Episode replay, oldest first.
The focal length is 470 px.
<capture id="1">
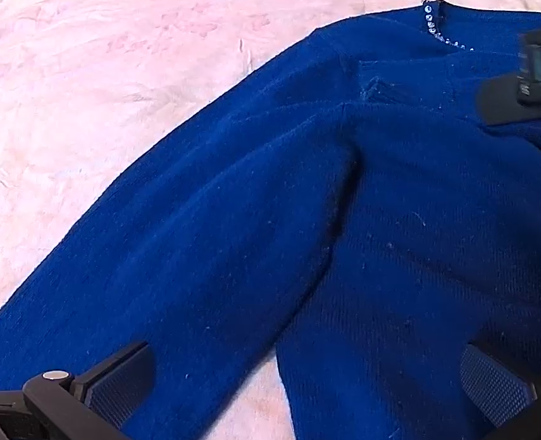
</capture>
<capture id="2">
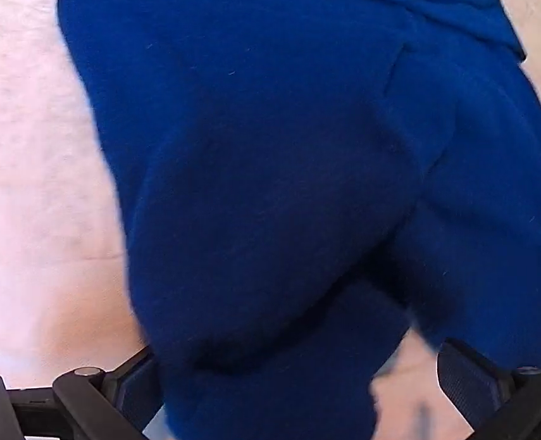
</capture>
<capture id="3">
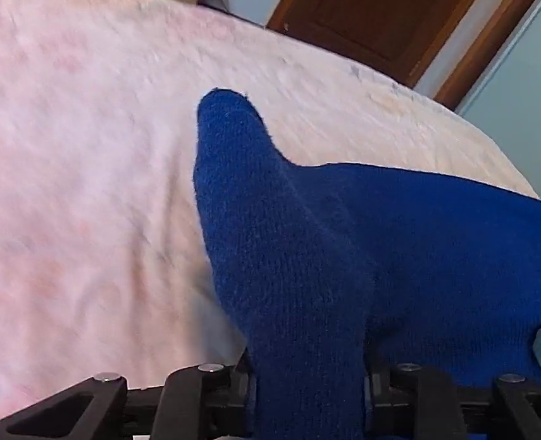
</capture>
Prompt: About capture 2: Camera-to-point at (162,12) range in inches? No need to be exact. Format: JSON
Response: {"answer_in": 9}

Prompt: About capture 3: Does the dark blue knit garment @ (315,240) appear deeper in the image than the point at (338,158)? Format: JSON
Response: {"answer": false}

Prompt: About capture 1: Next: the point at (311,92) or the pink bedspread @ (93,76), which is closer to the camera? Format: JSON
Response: {"answer": "point at (311,92)"}

